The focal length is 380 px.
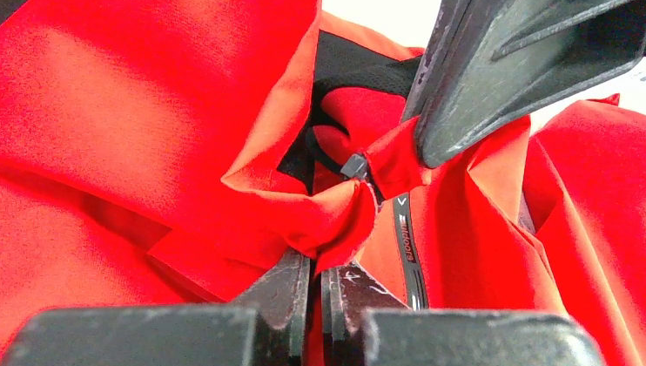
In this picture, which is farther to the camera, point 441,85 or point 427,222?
point 427,222

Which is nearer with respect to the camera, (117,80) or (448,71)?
(448,71)

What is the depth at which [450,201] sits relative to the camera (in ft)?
0.83

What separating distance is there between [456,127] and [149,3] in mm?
131

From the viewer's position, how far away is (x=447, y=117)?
0.336 feet

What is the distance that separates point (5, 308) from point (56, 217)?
1.35 inches

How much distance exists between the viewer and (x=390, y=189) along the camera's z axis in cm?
12.0

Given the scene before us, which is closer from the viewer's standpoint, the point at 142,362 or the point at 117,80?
the point at 142,362

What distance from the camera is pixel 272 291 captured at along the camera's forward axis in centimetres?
8.6

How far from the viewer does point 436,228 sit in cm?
25.0

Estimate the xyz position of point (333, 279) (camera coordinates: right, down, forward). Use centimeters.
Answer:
(0.3, 2.4, 9.4)

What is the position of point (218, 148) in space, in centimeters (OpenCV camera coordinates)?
(-4.1, -1.3, 14.9)

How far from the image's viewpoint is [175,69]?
0.15 metres

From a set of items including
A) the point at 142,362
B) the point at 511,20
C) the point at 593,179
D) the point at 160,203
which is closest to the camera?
the point at 142,362

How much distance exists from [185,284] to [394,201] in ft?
0.47

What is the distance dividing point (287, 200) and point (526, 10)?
8.0 cm

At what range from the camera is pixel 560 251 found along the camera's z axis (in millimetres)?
268

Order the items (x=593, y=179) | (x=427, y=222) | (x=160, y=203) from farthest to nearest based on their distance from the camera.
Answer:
1. (x=593, y=179)
2. (x=427, y=222)
3. (x=160, y=203)

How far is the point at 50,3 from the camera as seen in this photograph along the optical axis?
0.15m

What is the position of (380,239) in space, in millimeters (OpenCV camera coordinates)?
(35, 34, 222)

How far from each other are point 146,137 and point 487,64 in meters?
0.12

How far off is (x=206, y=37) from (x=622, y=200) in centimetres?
32.9

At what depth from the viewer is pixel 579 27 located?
0.12 metres
